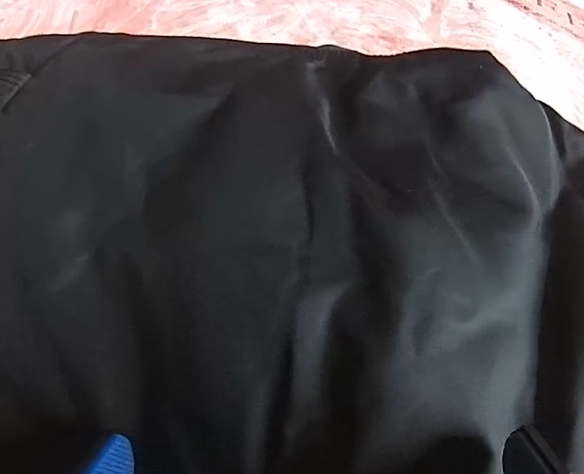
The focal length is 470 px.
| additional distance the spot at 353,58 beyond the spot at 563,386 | 2.9 in. |
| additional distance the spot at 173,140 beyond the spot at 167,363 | 1.4 in. |
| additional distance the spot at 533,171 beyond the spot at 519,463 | 3.1 in. |
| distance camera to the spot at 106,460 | 3.6 in. |
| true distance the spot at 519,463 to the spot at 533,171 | 4.8 in. |
